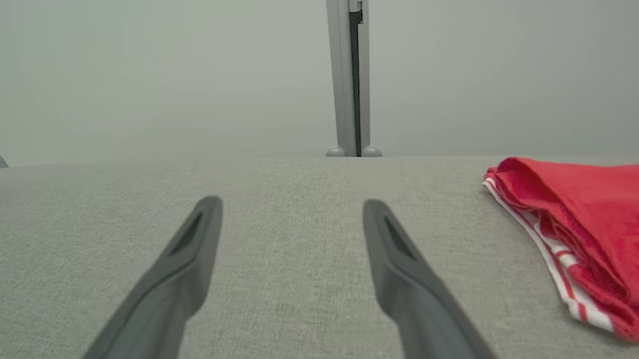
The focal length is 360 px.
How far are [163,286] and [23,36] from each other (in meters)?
0.95

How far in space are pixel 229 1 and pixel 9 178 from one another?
440mm

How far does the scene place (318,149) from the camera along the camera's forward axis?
28.51 inches

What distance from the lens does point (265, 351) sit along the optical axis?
0.20 m

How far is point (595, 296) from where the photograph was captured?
0.666 feet

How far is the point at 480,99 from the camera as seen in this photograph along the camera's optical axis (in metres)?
0.62

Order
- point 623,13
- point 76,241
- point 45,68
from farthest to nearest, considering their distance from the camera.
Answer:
point 45,68 → point 623,13 → point 76,241

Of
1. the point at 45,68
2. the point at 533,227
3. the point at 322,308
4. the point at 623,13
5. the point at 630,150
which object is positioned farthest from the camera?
the point at 45,68

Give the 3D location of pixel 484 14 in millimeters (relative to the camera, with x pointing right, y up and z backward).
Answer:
(249, 250, -557)

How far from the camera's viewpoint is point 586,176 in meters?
0.27

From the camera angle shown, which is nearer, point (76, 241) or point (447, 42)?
point (76, 241)

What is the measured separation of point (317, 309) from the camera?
0.22m

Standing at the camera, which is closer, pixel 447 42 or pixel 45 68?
pixel 447 42

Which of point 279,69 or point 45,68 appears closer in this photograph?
point 279,69

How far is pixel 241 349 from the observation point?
0.660 ft

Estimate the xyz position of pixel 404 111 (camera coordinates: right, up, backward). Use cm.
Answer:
(15.2, 12.3, -65.9)

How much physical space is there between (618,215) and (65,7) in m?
0.89

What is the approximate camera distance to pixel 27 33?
0.71m

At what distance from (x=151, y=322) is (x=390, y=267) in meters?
0.05

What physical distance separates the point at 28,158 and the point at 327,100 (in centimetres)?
83.9

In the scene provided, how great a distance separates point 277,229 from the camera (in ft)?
0.97

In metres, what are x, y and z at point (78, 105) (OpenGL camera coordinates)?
(-0.553, 0.172, -0.785)

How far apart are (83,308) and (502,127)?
0.65 metres
